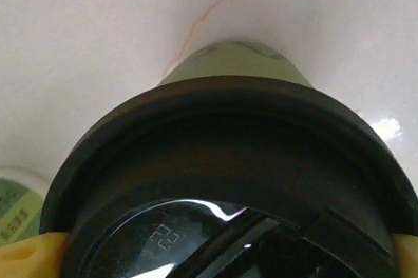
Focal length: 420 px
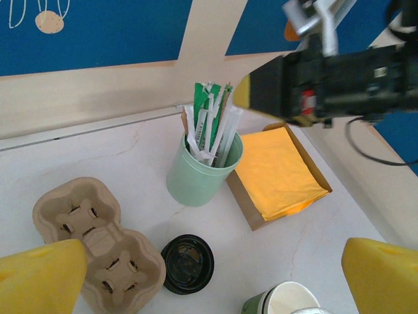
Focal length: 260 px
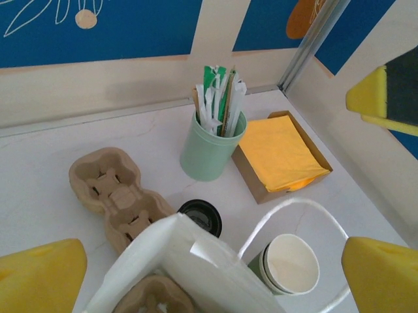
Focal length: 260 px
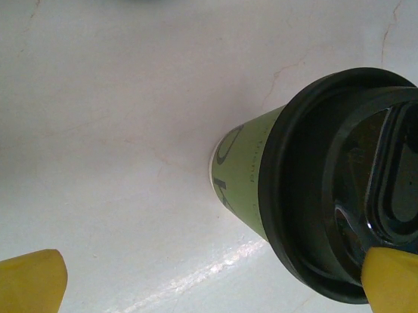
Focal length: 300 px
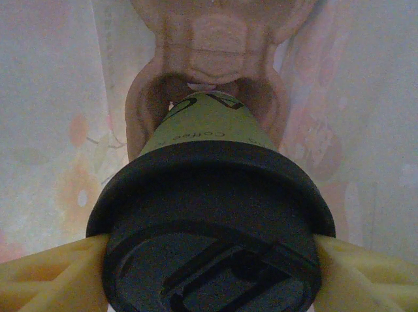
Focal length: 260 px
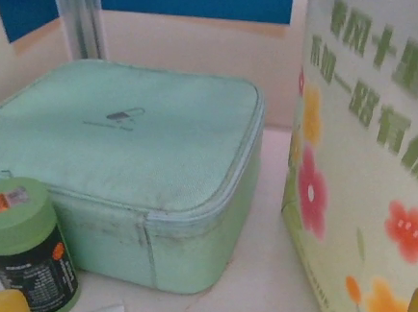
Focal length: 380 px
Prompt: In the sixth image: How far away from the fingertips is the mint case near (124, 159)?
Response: 21.8cm.

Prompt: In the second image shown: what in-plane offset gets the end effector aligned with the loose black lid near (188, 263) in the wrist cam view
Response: Move 3.9cm to the left and 27.6cm down to align with the loose black lid near (188, 263).

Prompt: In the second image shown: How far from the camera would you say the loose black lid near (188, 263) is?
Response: Roughly 42.9cm from the viewpoint.

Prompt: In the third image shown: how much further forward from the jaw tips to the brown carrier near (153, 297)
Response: 20.2cm in the pointing direction.

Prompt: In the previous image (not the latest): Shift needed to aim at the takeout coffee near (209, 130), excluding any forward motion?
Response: Translate 0.1cm to the left and 3.7cm up.

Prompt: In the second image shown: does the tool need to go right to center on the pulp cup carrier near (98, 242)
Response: No

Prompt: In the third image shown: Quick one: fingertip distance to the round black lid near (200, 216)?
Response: The fingertips are 41.2cm from the round black lid near (200, 216).

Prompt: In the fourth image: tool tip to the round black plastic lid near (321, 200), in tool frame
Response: I'd say 3.3cm to the right, 2.0cm up and 0.7cm forward.

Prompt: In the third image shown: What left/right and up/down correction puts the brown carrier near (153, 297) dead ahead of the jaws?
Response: Move the gripper 9.3cm to the left and 31.1cm down.

